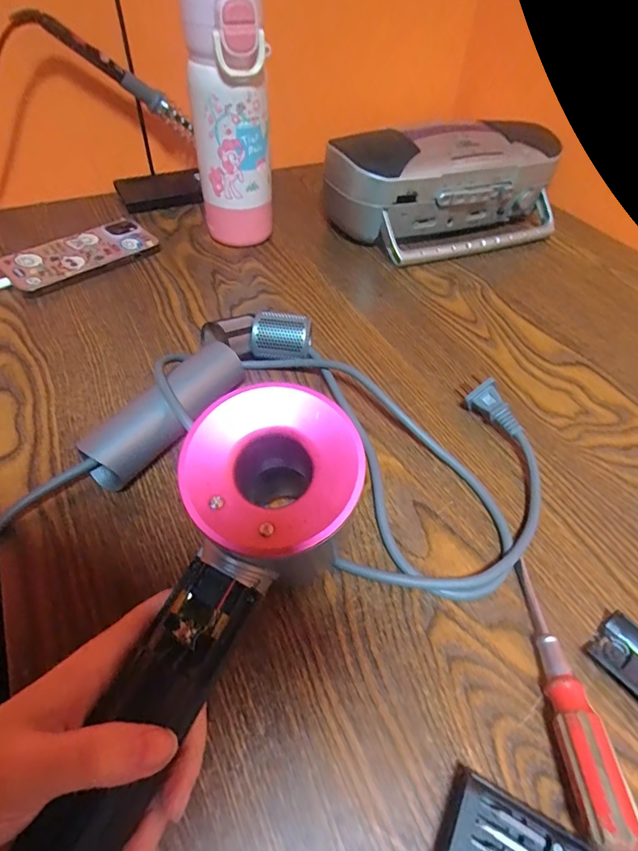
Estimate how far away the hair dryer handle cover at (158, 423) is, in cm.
31.7
